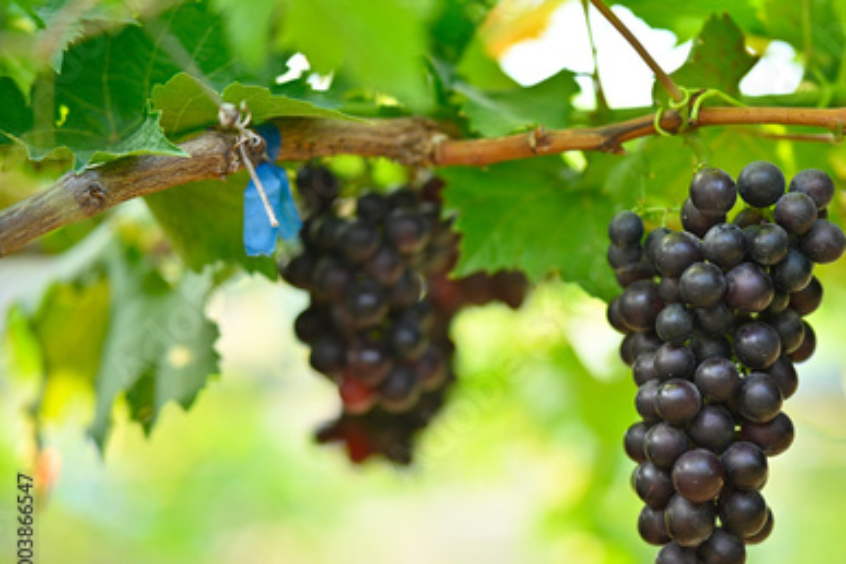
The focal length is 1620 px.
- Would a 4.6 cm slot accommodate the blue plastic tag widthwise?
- yes
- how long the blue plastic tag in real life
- Looks like 5.8 cm.
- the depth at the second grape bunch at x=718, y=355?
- The depth is 70.1 cm.
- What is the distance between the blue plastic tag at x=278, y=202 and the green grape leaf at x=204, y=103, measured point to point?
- Straight line: 5.6 cm.
